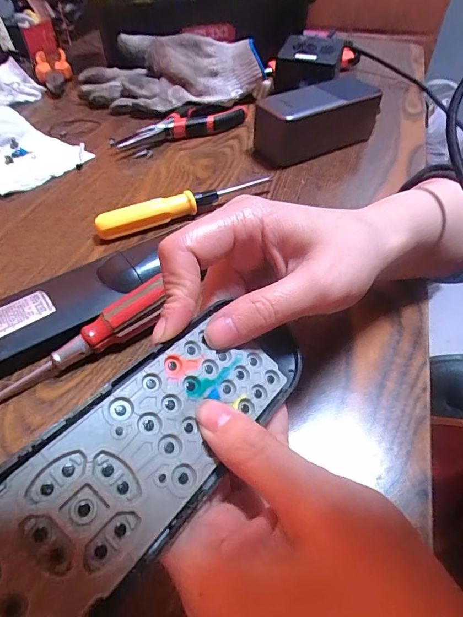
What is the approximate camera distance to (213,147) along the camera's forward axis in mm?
424

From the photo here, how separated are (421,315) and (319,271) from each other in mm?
140

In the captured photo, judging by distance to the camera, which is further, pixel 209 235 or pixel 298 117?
pixel 298 117

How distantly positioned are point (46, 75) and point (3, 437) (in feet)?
1.63

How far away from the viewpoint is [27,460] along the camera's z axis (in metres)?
0.11

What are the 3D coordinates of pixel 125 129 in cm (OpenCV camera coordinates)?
(-12.3, -20.8, 45.1)

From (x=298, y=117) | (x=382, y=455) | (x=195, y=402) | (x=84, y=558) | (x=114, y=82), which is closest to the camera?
(x=84, y=558)

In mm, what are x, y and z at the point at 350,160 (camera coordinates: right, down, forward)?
(125, -156, 408)

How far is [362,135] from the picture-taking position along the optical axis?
1.383 feet

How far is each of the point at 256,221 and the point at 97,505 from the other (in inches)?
4.65

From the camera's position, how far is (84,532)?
11.0cm

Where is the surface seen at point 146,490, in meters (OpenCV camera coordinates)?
(-0.027, 0.057, 0.121)

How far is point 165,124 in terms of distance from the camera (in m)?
0.42

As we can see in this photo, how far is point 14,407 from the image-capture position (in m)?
0.21

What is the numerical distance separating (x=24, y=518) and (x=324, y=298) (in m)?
0.13

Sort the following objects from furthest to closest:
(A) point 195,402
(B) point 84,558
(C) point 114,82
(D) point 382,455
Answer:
(C) point 114,82 → (D) point 382,455 → (A) point 195,402 → (B) point 84,558

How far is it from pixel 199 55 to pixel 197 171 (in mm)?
191

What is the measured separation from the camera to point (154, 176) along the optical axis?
385 mm

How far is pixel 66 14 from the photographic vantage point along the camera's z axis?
601mm

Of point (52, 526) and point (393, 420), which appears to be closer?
point (52, 526)

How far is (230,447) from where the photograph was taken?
0.13 m

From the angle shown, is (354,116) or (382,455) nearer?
(382,455)

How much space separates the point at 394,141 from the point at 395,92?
0.434 ft
